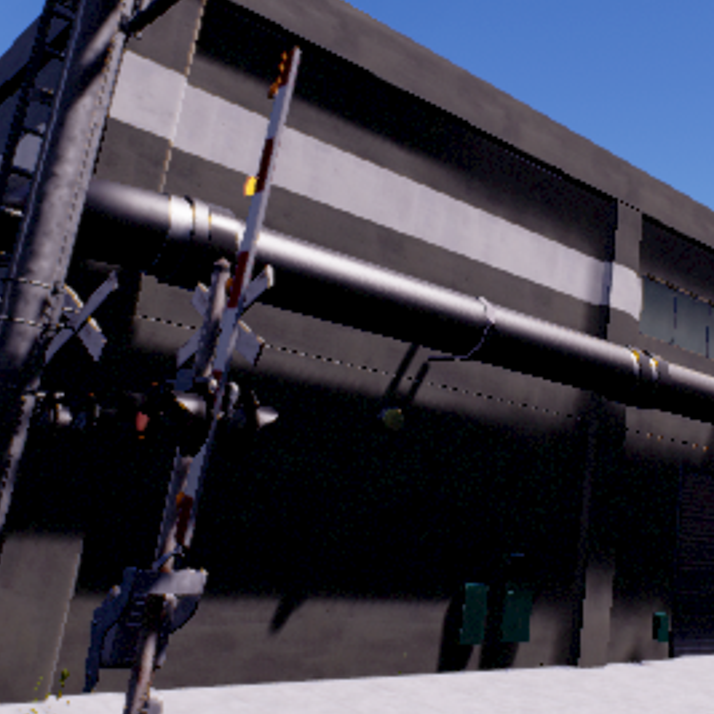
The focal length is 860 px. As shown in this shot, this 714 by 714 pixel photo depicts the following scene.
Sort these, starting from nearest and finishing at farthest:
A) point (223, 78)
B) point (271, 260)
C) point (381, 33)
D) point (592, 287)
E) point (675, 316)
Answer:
point (271, 260), point (223, 78), point (381, 33), point (592, 287), point (675, 316)

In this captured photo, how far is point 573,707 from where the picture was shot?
13842mm

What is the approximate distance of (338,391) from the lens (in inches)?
568

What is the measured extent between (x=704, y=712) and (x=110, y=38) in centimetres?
1364

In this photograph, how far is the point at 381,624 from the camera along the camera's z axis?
583 inches

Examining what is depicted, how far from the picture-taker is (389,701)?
1315 centimetres

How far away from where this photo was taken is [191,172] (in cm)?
1307

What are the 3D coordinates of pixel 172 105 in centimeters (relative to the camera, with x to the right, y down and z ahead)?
(-258, -369, 1267)

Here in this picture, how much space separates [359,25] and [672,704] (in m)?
12.9

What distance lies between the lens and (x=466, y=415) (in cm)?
1603

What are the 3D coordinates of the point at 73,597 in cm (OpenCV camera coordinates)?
(-352, 303, 1208)

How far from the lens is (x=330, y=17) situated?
1418cm

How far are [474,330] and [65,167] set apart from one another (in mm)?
7129

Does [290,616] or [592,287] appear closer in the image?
[290,616]

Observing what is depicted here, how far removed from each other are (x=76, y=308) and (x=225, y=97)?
503 centimetres

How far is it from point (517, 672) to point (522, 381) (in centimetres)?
544

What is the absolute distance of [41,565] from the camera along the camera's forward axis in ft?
38.2

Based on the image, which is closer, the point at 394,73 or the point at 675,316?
the point at 394,73

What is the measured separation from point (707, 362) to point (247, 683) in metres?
13.5

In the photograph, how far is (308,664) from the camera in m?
14.0

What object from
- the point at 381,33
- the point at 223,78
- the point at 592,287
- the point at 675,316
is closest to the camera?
the point at 223,78

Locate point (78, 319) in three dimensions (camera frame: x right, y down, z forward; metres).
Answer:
(-2.86, -0.45, 9.66)

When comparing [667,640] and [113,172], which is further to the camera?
[667,640]
